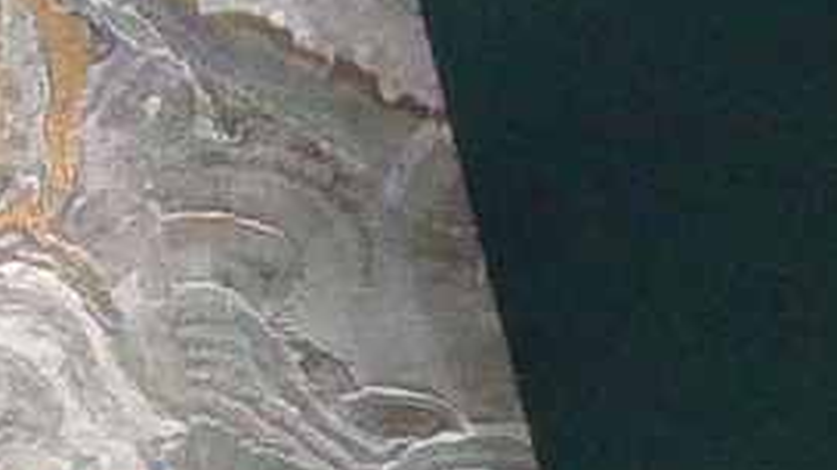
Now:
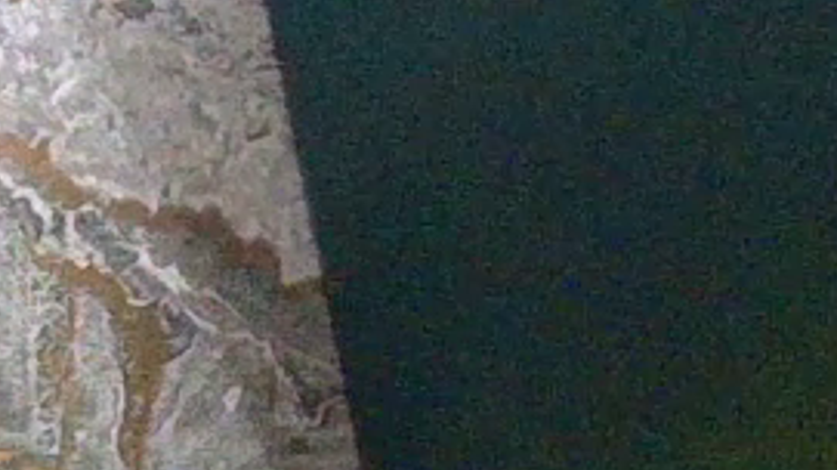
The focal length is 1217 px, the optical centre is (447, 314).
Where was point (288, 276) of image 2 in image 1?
[206, 7]
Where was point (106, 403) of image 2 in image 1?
[32, 92]
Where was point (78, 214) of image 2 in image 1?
out of view
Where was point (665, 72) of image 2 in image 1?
moved
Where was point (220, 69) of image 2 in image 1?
out of view
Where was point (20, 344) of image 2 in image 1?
out of view
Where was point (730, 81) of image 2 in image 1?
moved
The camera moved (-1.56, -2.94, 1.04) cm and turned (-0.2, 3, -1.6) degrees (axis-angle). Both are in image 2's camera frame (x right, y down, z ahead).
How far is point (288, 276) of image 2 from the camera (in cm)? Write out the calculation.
Same point in image 1: (206, 7)
Lens distortion: small
Corrected for the turn = (206, 7) rotated by (0.2, -3, 1.6) degrees = (148, -9)
Parallax in y = -9 - 276 = -285 px
Pixels from centre = -9 - 314 = -323 px
Depth = (focal length × move down - pixels from centre × move ahead) / parallax = (1217 × (-2.94) - (-323) × 1.04) / (-285) = (-3577.98 - (-335.92)) / (-285) = -3242.06 / (-285) = 11.4 cm
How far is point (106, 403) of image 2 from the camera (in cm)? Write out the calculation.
Same point in image 1: (32, 92)
Lens distortion: small
Corrected for the turn = (32, 92) rotated by (0.2, -3, 1.6) degrees = (-34, 71)
Parallax in y = 71 - 403 = -332 px
Pixels from centre = 71 - 314 = -243 px
Depth = (focal length × move down - pixels from centre × move ahead) / parallax = (1217 × (-2.94) - (-243) × 1.04) / (-332) = (-3577.98 - (-252.72)) / (-332) = -3325.26 / (-332) = 10.0 cm
